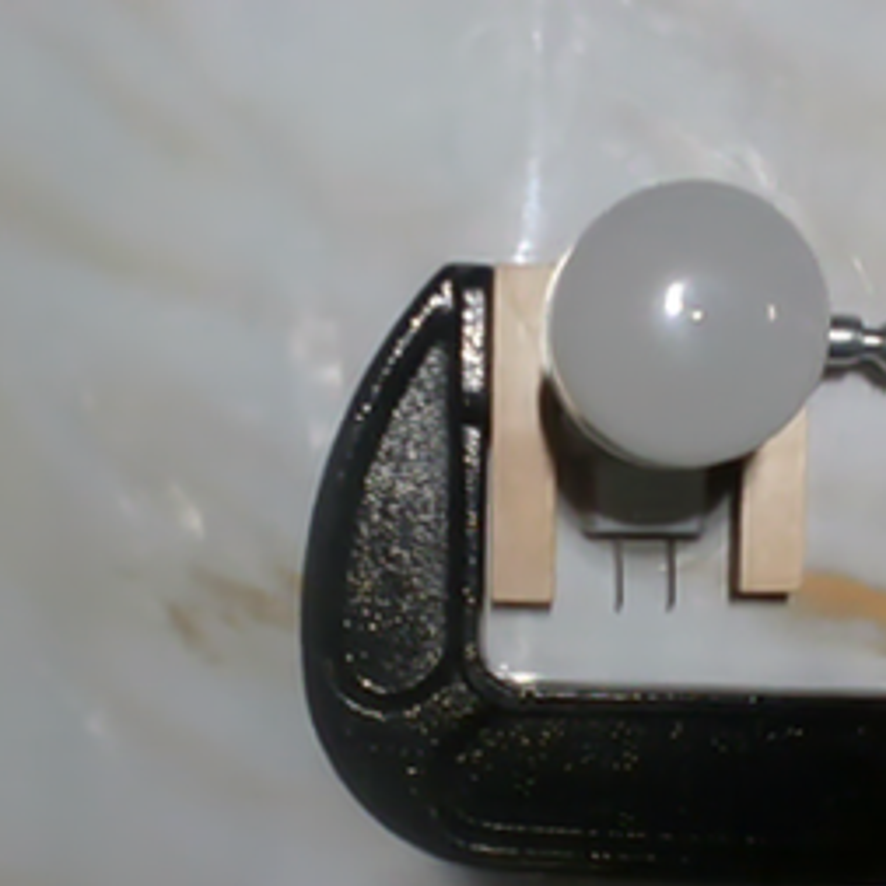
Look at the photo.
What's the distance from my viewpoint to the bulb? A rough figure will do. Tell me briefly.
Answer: The bulb appears at a camera distance of 268 millimetres.
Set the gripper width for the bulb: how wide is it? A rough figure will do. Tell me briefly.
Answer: Width-wise, the bulb comes in at 48 millimetres.
